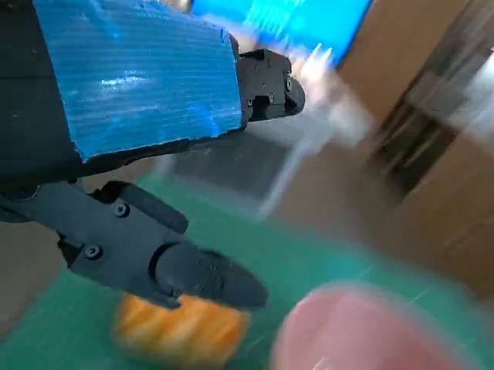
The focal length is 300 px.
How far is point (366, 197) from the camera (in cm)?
216.8
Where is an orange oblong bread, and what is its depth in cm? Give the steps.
Location: (199, 334)
Edge pixels: (118, 311), (236, 346)
Apparent size = √((236 - 118)² + (346 - 311)²) = 123 px
Actual size ≈ 10.7 cm
Distance from the camera = focal length · actual size / apparent size = 300 · 10.7 / 123 = 26.1 cm
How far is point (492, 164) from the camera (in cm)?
173.9
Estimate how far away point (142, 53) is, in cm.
6.2
